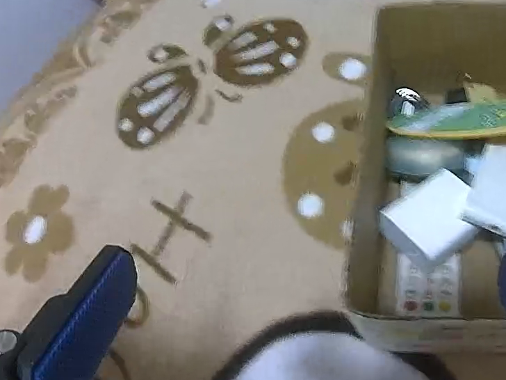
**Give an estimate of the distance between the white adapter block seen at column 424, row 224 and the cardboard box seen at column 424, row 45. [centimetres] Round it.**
About 16cm, straight-line.

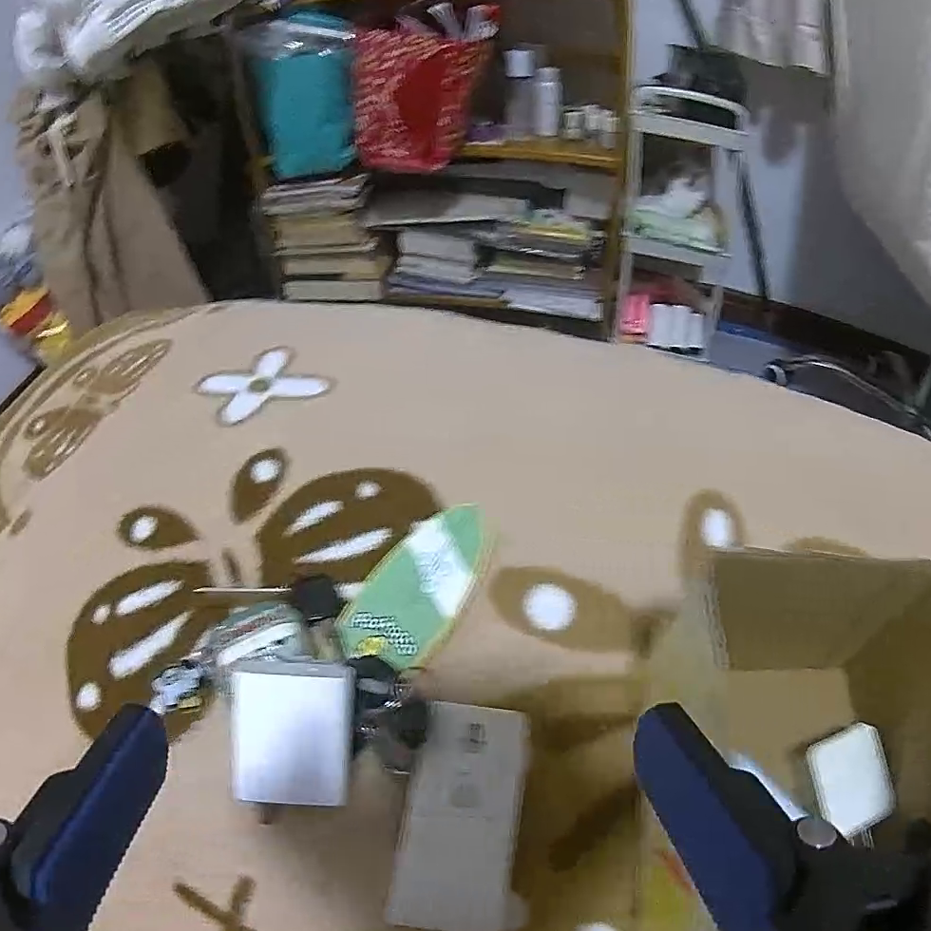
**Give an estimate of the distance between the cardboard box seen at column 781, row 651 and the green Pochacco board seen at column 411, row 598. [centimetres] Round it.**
About 20cm, straight-line.

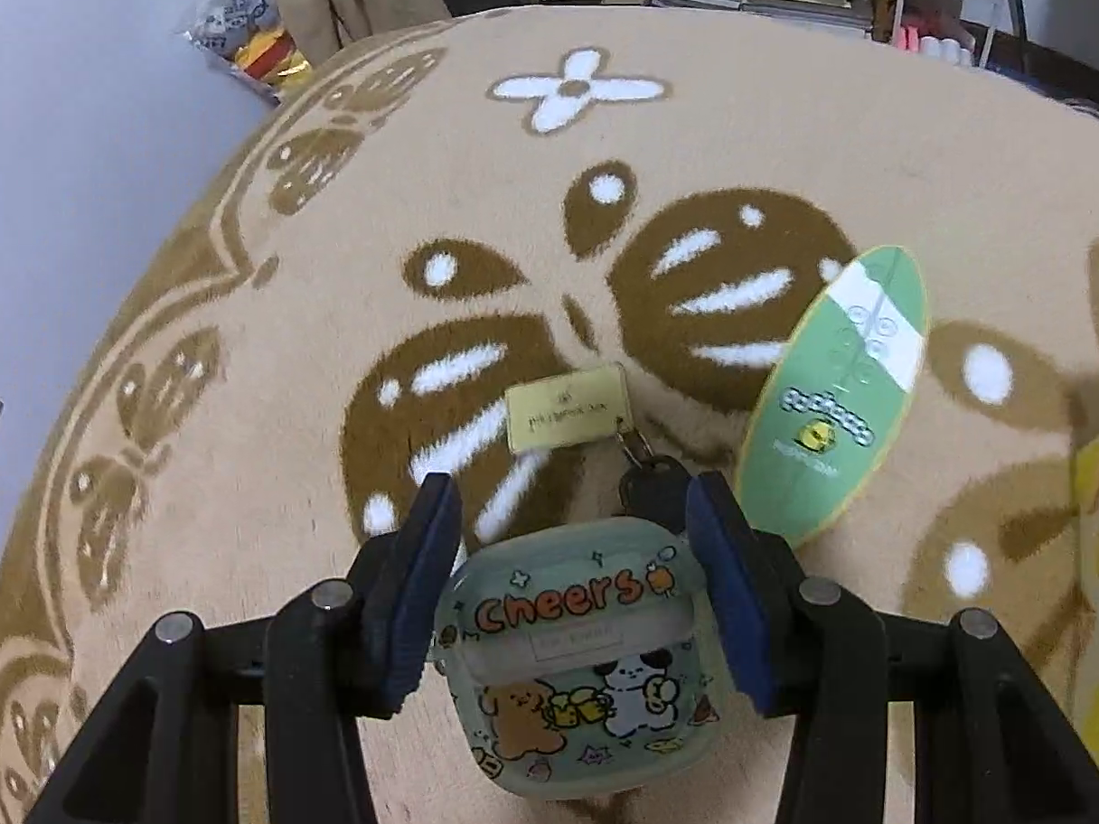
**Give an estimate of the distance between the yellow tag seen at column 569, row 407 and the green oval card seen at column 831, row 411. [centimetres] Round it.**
About 10cm, straight-line.

